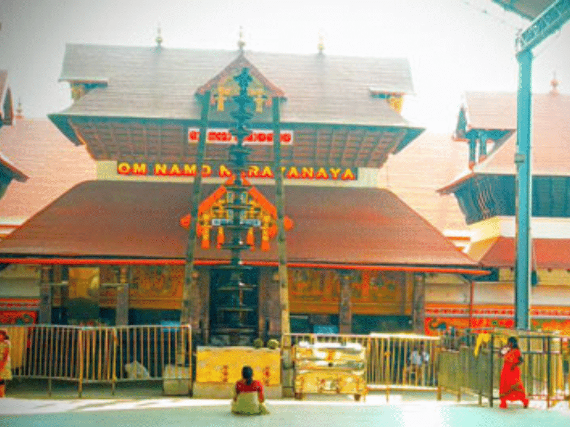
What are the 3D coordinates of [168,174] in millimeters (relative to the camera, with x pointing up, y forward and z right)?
(1174, 29177, -3499)

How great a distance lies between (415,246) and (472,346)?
26.0 feet

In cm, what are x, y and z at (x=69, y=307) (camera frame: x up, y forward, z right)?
(-268, 2761, -611)

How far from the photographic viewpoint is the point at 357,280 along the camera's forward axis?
2837 cm

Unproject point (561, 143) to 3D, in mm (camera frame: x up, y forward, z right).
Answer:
(2279, 31074, 9021)

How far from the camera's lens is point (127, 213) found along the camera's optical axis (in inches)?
1086

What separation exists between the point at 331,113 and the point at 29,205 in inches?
527

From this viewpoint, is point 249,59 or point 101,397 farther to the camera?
point 249,59

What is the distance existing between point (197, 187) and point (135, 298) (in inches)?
239

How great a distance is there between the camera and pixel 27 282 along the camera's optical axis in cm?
2927

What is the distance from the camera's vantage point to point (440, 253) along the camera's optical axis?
87.5 ft

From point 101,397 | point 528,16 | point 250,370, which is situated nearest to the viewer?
point 250,370

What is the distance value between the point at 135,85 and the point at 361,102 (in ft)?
22.8

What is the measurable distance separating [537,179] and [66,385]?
1541 centimetres

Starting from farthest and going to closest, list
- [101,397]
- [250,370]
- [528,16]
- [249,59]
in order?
[249,59], [528,16], [101,397], [250,370]

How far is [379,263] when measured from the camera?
26044mm

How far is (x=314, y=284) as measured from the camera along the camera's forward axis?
1111 inches

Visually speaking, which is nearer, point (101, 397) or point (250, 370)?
point (250, 370)

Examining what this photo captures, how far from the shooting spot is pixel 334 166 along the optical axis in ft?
96.5

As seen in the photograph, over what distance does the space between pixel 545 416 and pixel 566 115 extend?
18.8 meters

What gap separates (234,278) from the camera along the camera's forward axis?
854 inches

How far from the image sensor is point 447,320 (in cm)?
2937
